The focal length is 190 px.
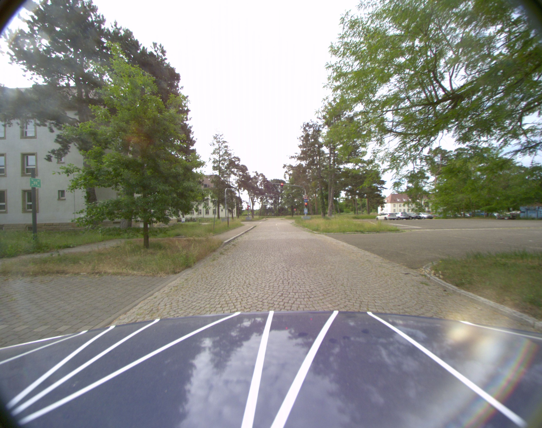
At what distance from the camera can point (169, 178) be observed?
7878mm

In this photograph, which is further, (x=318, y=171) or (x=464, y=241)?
(x=318, y=171)

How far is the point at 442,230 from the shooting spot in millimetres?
16945

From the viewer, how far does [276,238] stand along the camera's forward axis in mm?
13187

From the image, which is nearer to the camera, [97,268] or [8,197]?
[97,268]

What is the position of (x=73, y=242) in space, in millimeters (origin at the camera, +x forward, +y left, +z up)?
(10088, 10548, -1376)

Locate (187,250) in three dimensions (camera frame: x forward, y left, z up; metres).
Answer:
(7.51, 3.35, -1.35)

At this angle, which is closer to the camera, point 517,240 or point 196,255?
point 196,255

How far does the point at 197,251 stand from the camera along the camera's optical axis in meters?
7.40

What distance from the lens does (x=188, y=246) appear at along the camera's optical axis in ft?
27.6

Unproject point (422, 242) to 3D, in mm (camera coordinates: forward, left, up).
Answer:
(10157, -8006, -1416)

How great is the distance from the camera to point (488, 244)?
9.45m

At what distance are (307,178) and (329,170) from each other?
522 cm

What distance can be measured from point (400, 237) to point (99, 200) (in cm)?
2691

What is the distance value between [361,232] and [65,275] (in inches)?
624

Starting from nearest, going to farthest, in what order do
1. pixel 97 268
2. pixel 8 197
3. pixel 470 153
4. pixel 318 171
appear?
pixel 470 153
pixel 97 268
pixel 8 197
pixel 318 171

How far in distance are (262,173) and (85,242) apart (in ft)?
231

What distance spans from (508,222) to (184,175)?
35785mm

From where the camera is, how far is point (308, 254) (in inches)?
312

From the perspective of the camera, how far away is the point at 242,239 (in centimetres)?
1333

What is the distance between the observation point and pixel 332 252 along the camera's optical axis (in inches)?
329

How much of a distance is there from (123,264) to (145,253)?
149cm

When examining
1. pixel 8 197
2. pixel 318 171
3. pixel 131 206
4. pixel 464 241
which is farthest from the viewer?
pixel 318 171
